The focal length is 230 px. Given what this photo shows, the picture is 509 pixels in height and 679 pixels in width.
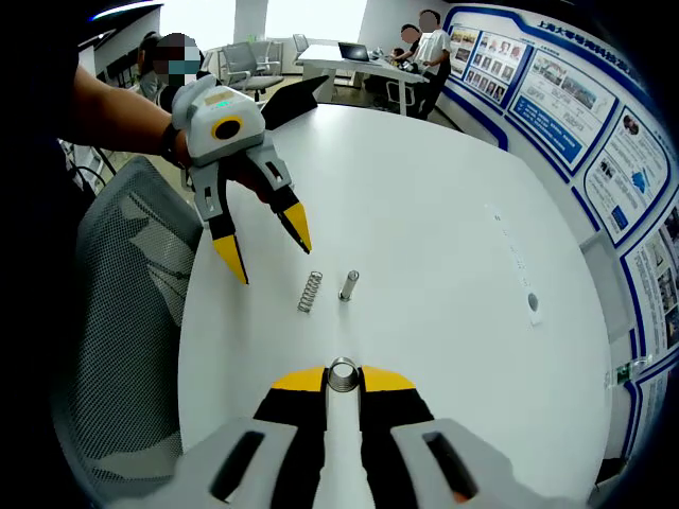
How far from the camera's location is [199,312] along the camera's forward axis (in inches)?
9.33

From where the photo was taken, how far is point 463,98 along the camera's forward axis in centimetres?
232.0

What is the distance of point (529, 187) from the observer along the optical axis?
0.60m

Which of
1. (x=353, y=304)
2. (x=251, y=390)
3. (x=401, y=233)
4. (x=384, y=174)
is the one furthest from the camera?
(x=384, y=174)

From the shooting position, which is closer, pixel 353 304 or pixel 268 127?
pixel 353 304

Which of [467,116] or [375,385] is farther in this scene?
[467,116]

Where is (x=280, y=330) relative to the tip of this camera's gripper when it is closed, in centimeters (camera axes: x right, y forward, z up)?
(-7.7, 12.0, -1.9)

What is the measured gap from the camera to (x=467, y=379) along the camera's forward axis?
9.47 inches

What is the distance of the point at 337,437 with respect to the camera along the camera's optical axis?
19.0cm

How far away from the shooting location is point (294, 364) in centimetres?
22.8

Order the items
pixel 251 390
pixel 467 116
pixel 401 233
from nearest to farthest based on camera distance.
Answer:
1. pixel 251 390
2. pixel 401 233
3. pixel 467 116

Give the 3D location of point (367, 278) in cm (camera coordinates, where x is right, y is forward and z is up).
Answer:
(3.2, 29.9, -2.3)

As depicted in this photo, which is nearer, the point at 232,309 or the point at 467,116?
the point at 232,309

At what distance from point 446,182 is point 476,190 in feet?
0.33

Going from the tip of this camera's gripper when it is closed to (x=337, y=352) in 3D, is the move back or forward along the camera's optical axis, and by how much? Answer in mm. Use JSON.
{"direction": "forward", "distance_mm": 117}

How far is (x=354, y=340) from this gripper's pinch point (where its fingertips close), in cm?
13.1

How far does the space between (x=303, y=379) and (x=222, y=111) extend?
192 millimetres

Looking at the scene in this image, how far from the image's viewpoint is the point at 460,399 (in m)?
0.23

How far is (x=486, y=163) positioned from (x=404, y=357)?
685mm

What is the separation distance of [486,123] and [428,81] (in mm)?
1238

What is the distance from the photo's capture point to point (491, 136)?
2007 mm

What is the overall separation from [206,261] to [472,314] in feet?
1.30

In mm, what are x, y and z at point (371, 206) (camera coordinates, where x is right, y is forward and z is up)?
(48, 370, 94)

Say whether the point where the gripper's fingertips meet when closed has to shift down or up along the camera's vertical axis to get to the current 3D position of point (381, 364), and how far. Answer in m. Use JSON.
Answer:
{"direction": "down", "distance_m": 0.059}

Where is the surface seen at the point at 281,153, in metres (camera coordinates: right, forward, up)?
(-0.131, 0.420, 0.228)

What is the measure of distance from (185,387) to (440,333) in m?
0.34

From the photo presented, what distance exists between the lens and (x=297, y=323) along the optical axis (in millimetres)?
253
